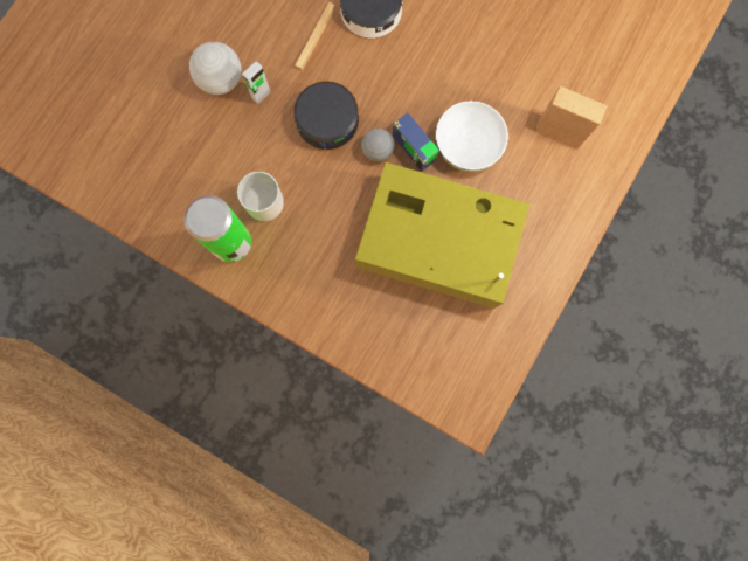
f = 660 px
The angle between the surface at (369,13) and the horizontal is 0°.
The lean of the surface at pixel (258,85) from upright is 0°.
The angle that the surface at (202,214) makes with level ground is 0°.
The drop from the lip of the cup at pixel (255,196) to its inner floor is 4 cm.
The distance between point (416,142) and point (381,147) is 5 cm.
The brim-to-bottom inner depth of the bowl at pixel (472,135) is 3 cm.
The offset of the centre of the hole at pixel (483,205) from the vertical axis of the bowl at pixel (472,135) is 10 cm.
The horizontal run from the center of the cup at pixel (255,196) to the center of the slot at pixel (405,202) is 19 cm.
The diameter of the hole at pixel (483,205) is 2 cm.
